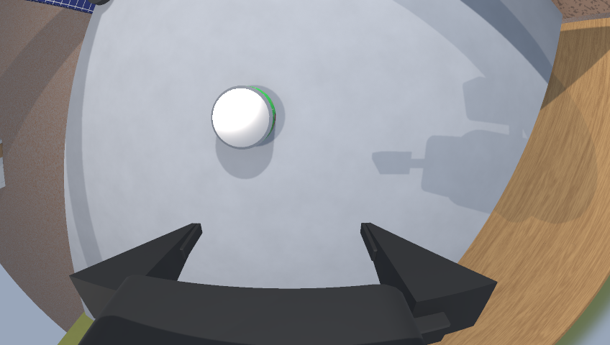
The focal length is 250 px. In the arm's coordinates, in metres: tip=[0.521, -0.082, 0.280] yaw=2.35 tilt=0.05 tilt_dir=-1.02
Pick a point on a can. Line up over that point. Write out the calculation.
Can: at (243, 116)
Going straight down, the gripper lands at: (300, 137)
Gap right in the image: about -0.072 m
Gap up in the image: about 0.034 m
Image right, in the arm's axes = (cos(yaw), sin(yaw)) = (cos(2.35), sin(2.35)) = (-0.703, 0.711)
Image up, in the arm's axes = (-sin(yaw), cos(yaw)) = (-0.711, -0.703)
Move = gap right * image right + gap up * image up = -0.072 * (-0.703, 0.711) + 0.034 * (-0.711, -0.703) = (0.026, -0.075) m
Target = tip + move = (0.521, -0.082) + (0.026, -0.075) = (0.547, -0.157) m
Length of the move = sqrt(0.026^2 + (-0.075)^2) = 0.079 m
Lined up already (within 0.02 m)? 0.079 >= 0.02, so no
